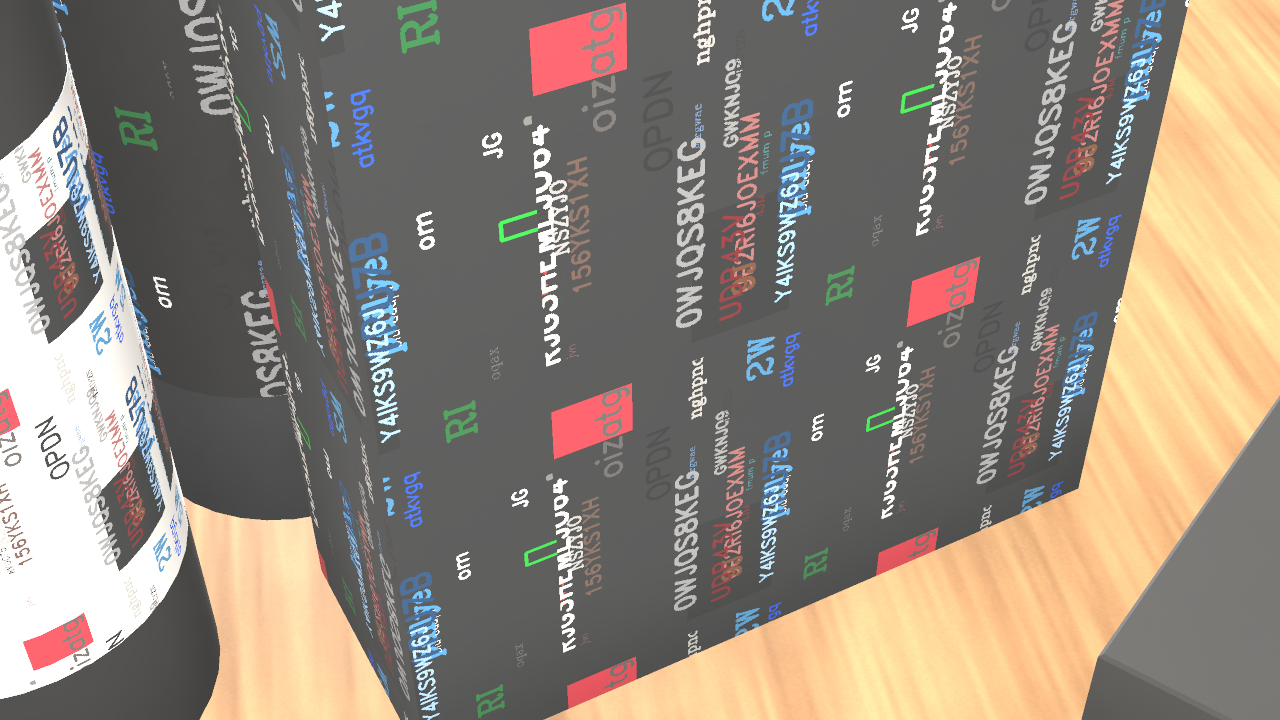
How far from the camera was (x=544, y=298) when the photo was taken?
11.62 inches

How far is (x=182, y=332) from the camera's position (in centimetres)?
37.8

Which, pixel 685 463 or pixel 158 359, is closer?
pixel 685 463

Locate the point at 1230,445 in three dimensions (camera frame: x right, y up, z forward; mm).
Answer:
(148, -21, 431)

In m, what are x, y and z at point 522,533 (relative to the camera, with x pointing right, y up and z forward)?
(-0.022, -0.033, 0.329)

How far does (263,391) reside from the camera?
1.269ft

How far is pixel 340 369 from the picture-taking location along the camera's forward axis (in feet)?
1.00

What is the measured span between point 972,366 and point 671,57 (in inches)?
4.82

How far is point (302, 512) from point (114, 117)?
113mm

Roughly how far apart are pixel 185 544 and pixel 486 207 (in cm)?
12.0

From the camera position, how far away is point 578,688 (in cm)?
36.8

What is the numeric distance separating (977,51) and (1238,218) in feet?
0.73

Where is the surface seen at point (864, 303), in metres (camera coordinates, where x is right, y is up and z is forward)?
(0.044, 0.011, 0.338)

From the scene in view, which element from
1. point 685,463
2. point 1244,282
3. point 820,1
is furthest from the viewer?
point 1244,282

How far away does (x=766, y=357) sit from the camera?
333 millimetres

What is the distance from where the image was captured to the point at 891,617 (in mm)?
390

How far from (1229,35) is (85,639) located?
0.43 m

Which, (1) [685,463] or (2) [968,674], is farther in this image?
(2) [968,674]

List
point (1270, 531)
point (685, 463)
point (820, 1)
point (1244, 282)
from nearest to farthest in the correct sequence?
point (820, 1)
point (685, 463)
point (1270, 531)
point (1244, 282)

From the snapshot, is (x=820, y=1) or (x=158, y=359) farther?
(x=158, y=359)

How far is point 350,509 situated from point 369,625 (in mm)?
36

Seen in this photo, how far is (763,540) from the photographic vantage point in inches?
14.50

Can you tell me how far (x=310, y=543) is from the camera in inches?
16.08
